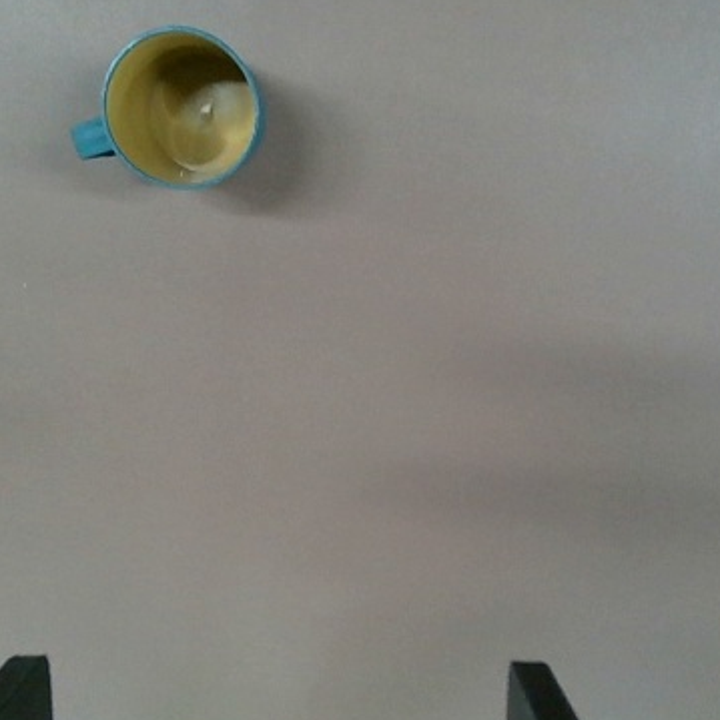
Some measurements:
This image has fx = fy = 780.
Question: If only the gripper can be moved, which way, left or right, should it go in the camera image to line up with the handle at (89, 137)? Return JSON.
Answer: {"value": "left"}

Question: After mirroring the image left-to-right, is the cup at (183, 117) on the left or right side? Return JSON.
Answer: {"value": "right"}

